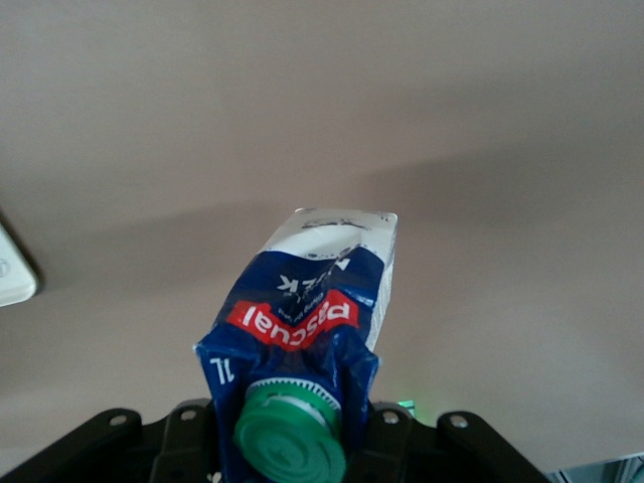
Input: Where in the image do you see a carton, and how far from the camera (in cm)?
Output: [314, 303], 13.8 cm
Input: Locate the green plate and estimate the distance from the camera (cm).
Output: This image doesn't seem to have a green plate in it.
Input: What distance separates pixel [433, 75] from the camera?
Output: Along the camera's viewing axis, pixel [433, 75] is 42.3 cm out.
